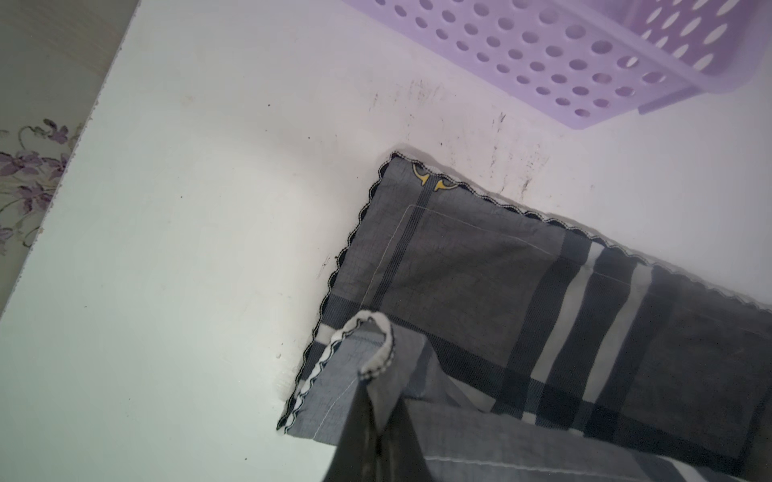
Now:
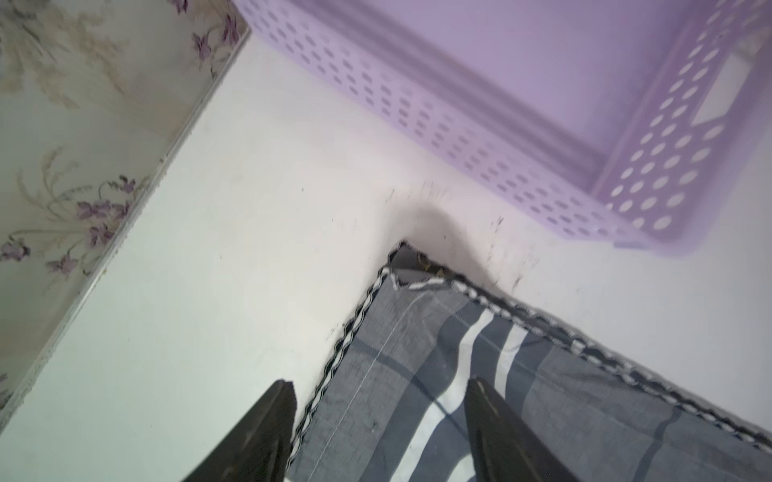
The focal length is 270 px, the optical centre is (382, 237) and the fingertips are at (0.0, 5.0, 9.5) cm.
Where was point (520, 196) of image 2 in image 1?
[526, 74]
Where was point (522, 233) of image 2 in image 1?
[527, 129]
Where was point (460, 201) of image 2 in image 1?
[455, 100]
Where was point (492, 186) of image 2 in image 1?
[491, 71]
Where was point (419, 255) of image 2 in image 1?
[415, 165]
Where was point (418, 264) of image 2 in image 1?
[414, 175]
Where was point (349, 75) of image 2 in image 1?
out of view
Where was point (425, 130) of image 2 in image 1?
[408, 2]
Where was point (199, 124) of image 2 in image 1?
[129, 33]
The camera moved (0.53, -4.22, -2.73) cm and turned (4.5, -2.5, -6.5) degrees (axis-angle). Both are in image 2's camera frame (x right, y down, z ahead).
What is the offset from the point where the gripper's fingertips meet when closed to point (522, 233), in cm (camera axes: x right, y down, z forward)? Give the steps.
Match in image 1: (527, 129)
Lens distortion: small, but non-square pixels can throw off triangulation
Depth by eye ≈ 22.3 cm
Right of the camera = (x - centre x) · depth / focal length = (522 - 382) · 22.3 / 270 = 11.6 cm
Down from the camera = (y - centre y) · depth / focal length = (233 - 237) · 22.3 / 270 = -0.3 cm
From the fingertips = (right, down, depth) - fingertips = (11.6, -0.3, 22.3) - (0.0, 5.0, 9.5) = (11.6, -5.3, 12.8) cm
Is that point where the fingertips would close? no
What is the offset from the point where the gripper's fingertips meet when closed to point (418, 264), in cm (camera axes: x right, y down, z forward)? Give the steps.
Match in image 1: (414, 175)
Lens distortion: small, but non-square pixels can throw off triangulation
Depth by eye ≈ 21.7 cm
Right of the camera ≈ 2.9 cm
Down from the camera ≈ 2.0 cm
From the fingertips = (right, down, depth) - fingertips = (2.9, 2.0, 21.7) - (0.0, 5.0, 9.5) = (2.9, -3.0, 12.2) cm
Is that point where the fingertips would close? no
